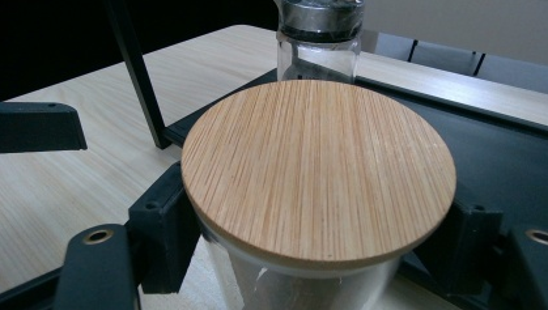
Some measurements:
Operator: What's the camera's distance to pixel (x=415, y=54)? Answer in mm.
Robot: Roughly 2096 mm from the viewpoint.
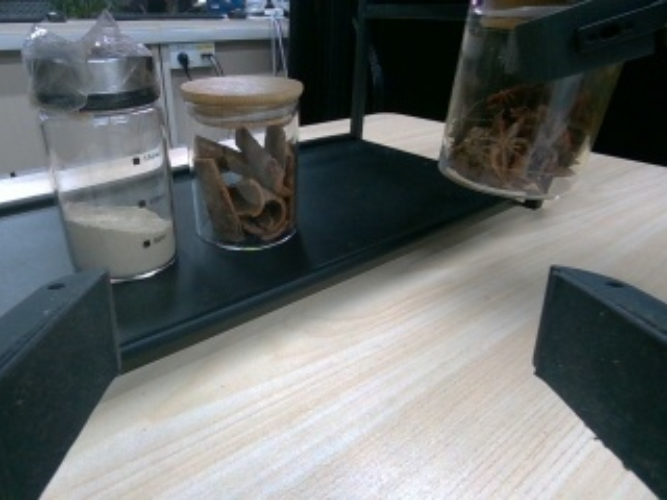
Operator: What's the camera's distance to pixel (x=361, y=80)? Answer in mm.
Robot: Roughly 457 mm from the viewpoint.
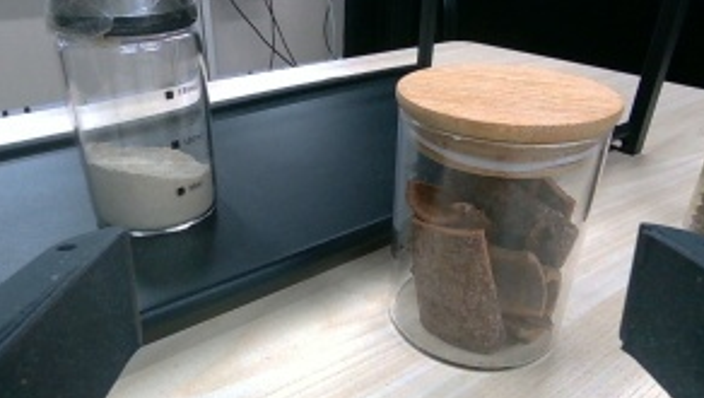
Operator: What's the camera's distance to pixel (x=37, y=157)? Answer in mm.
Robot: Roughly 300 mm from the viewpoint.
